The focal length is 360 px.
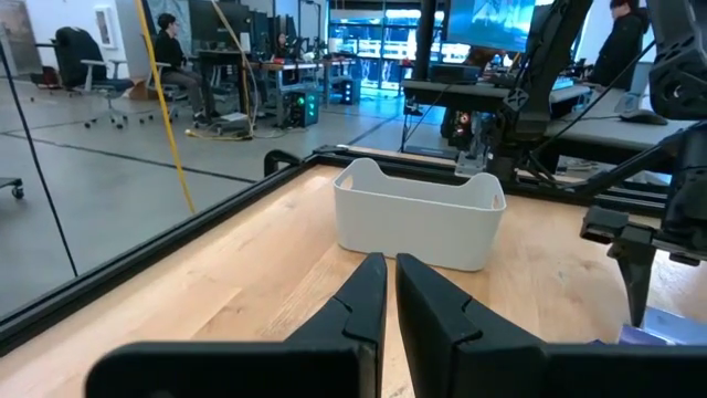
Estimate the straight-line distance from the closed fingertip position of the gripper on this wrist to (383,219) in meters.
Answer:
0.296

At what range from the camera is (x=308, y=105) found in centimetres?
442.8

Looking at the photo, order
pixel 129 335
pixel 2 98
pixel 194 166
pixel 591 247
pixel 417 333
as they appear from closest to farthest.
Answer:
pixel 417 333 → pixel 129 335 → pixel 591 247 → pixel 194 166 → pixel 2 98

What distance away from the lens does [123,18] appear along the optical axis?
183.92 inches

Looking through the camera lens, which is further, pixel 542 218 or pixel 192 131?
pixel 192 131

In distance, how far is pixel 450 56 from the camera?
112.3 centimetres

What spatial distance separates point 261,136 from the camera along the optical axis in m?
4.169

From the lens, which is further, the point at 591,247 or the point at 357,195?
the point at 591,247

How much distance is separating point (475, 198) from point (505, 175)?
0.681 feet

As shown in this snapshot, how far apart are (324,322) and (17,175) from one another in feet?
12.622

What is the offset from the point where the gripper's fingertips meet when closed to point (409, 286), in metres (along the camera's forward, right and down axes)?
(-0.023, 0.003, 0.001)

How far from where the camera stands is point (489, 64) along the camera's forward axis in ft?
3.521

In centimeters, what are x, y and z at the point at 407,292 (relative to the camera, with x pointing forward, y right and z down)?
(8.8, 1.2, 2.2)

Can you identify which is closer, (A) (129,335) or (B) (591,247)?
(A) (129,335)

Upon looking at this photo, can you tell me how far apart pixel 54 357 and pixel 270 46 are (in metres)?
4.481

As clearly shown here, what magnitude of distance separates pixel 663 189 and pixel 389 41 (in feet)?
14.113

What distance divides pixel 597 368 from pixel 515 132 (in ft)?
2.083

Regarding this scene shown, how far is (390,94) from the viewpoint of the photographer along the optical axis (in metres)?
4.734

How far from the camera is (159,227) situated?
84.75 inches

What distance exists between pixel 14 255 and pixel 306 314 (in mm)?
2273

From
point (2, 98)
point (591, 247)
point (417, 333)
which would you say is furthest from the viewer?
point (2, 98)

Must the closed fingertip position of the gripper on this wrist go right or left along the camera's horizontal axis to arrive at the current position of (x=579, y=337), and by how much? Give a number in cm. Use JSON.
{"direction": "right", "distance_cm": 19.4}

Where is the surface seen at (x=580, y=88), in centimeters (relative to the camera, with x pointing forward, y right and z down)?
(119.5, 75.6, -38.1)

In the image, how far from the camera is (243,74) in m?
3.956

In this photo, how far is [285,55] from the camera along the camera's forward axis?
14.233ft

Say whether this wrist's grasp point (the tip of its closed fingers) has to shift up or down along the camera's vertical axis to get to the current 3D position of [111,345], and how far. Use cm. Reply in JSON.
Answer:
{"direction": "down", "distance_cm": 9.7}

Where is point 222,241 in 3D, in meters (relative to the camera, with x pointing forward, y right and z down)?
(0.442, -0.166, 0.049)
